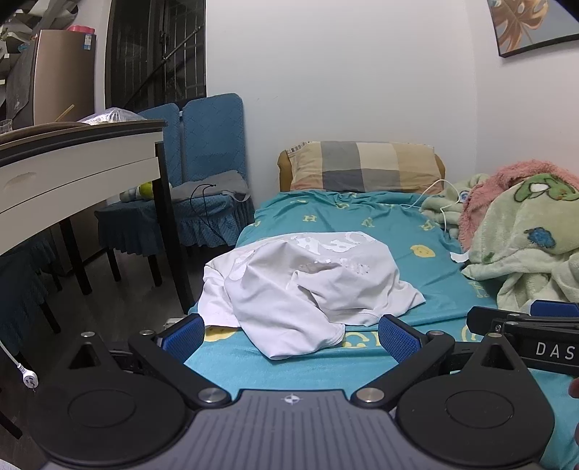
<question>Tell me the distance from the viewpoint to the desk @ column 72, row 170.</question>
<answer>17.7 in</answer>
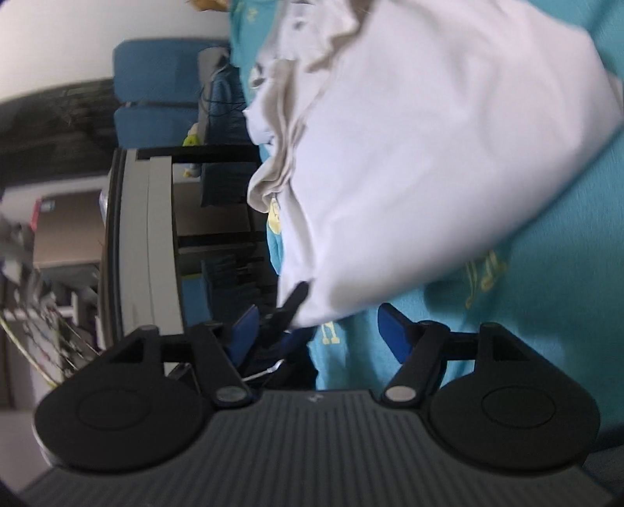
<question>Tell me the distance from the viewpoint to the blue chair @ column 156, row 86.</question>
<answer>45.1 in</answer>
